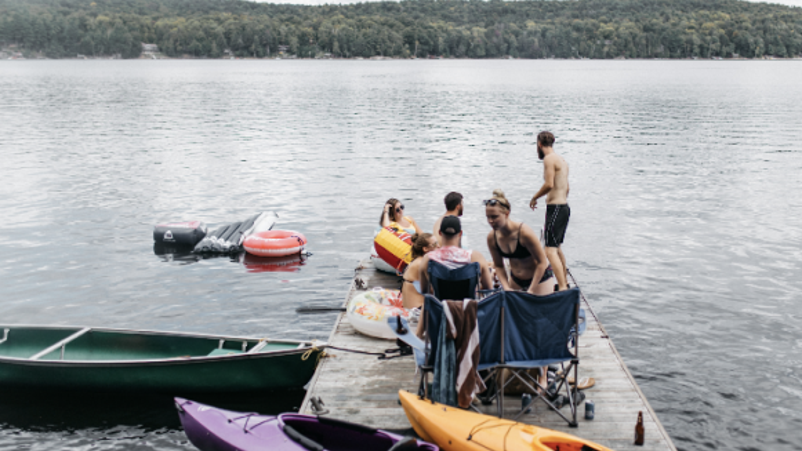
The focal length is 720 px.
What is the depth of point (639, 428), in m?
8.19
